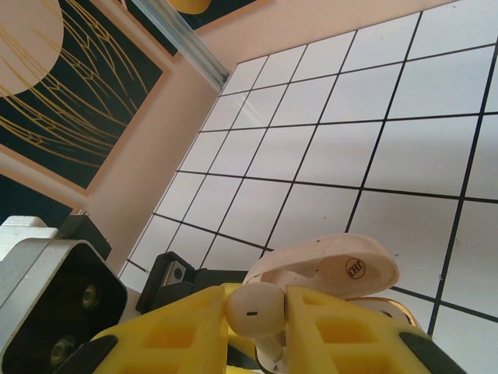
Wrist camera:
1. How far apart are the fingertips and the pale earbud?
0.3 inches
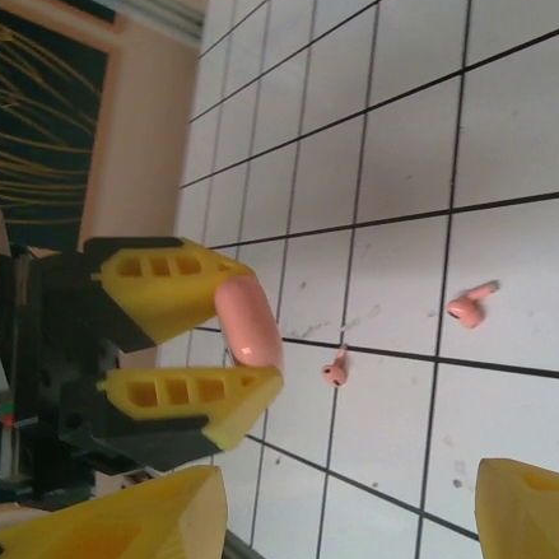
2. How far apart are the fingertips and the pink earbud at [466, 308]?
9.1 inches
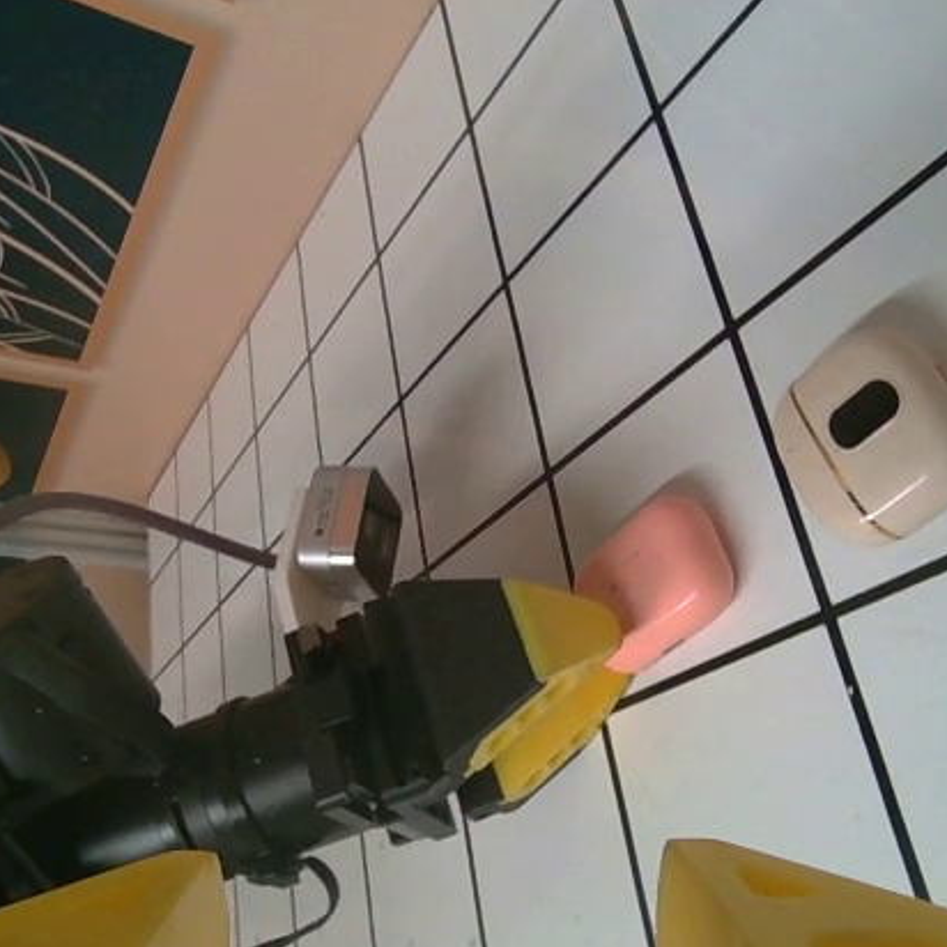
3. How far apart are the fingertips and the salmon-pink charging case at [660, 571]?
8.0 inches
